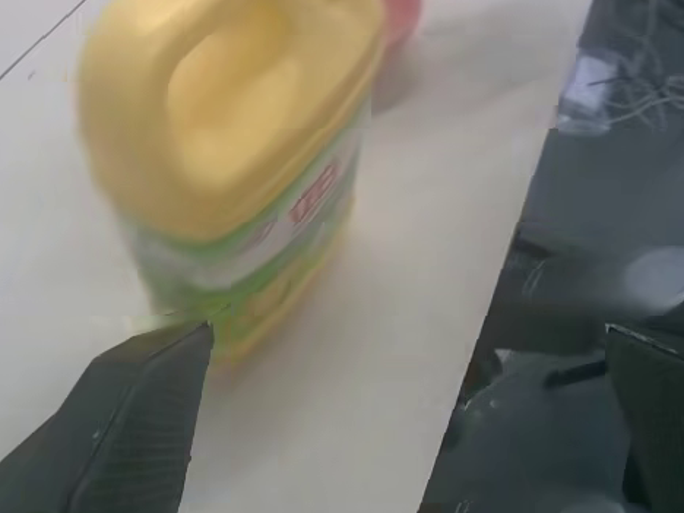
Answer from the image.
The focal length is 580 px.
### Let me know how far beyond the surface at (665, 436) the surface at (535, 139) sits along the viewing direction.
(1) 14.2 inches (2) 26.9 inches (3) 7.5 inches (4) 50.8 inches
(1) 14.2 inches

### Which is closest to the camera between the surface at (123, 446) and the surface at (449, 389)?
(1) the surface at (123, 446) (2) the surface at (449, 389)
(1) the surface at (123, 446)

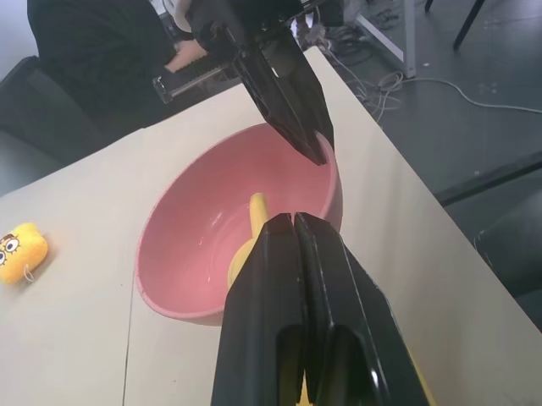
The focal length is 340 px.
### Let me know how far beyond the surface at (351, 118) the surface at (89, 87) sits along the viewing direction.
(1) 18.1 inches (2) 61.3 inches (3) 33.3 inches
(1) 18.1 inches

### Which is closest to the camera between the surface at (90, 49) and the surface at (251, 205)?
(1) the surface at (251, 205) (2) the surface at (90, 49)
(1) the surface at (251, 205)

